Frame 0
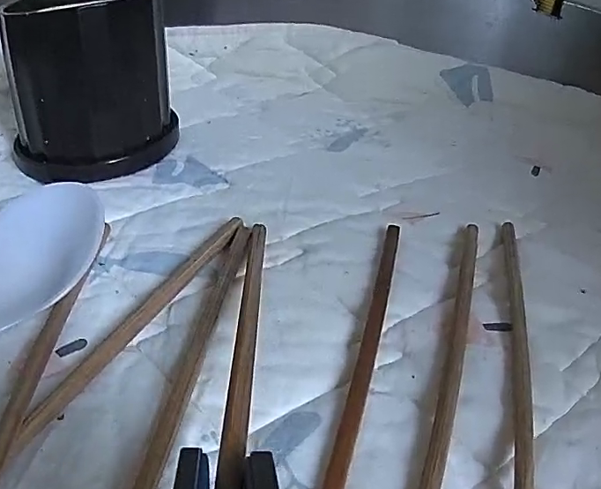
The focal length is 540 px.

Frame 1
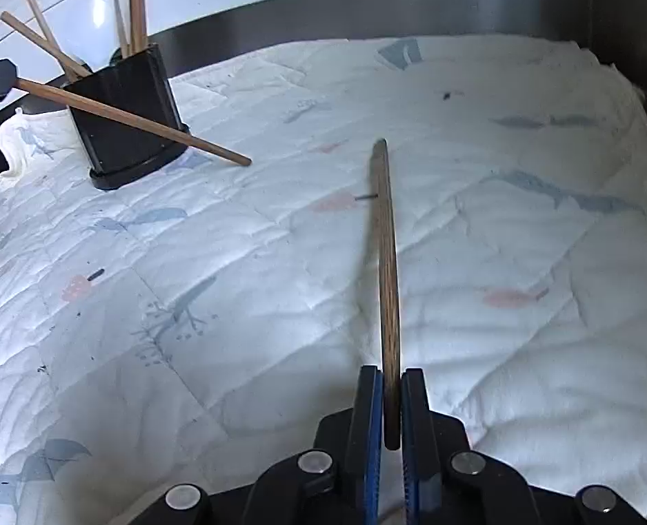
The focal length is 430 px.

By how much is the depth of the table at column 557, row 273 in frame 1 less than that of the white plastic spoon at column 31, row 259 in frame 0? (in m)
0.069 m
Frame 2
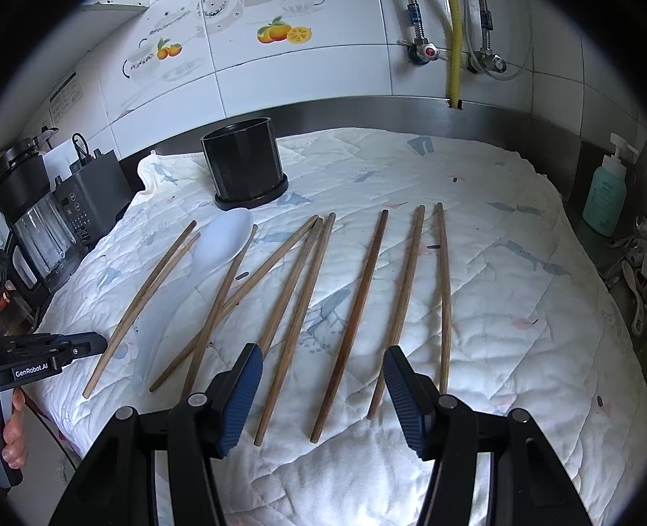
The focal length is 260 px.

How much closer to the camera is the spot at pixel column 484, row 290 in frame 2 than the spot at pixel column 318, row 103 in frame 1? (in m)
0.221 m
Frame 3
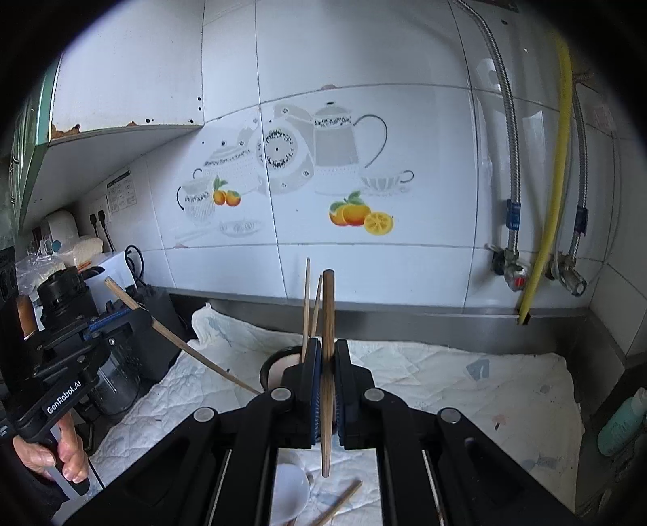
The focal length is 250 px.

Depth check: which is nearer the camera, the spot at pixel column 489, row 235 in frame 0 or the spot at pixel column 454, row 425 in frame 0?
the spot at pixel column 454, row 425 in frame 0
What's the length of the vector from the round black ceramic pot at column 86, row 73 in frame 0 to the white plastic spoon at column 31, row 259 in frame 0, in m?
approximately 0.114 m
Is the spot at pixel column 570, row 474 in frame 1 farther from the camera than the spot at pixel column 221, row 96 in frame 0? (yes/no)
no
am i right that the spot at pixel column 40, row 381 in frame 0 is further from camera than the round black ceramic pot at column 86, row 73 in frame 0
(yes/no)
no
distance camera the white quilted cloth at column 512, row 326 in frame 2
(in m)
approximately 0.154 m
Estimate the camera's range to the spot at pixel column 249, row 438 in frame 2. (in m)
approximately 0.125 m
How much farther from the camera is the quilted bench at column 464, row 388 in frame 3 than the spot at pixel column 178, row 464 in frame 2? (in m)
0.304 m
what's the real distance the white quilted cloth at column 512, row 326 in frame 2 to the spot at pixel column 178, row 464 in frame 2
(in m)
approximately 0.209 m
